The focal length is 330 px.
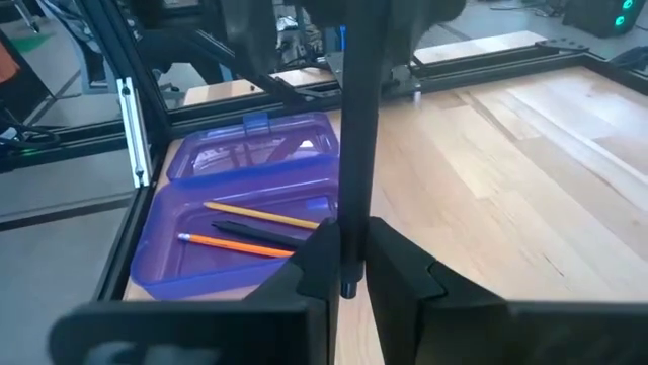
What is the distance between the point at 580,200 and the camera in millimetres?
346

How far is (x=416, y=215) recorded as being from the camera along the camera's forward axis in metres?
0.35

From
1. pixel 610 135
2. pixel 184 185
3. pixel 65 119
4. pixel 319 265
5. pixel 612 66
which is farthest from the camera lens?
pixel 65 119

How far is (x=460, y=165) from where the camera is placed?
0.41 metres

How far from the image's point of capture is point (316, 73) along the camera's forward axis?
641mm

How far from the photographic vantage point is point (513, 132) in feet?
1.47

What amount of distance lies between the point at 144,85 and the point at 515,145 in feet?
1.69

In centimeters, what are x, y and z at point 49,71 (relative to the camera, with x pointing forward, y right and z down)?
(303.3, -254.6, -102.9)

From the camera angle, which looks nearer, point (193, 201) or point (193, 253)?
point (193, 253)

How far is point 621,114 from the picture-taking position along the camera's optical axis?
0.45 meters

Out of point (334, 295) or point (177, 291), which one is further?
point (177, 291)

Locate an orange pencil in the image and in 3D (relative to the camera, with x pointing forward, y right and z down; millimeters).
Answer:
(238, 245), at (338, -86, 65)

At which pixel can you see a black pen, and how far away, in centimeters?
(353, 152), 8.8 centimeters

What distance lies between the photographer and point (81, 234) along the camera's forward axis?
0.41 meters

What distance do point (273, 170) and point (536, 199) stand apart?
29.5 cm

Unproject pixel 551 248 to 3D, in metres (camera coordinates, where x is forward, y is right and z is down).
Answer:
(0.306, 0.215, 0.063)

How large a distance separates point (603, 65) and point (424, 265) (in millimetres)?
675

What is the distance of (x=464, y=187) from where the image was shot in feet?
1.24

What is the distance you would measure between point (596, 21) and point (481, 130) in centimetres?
313.6
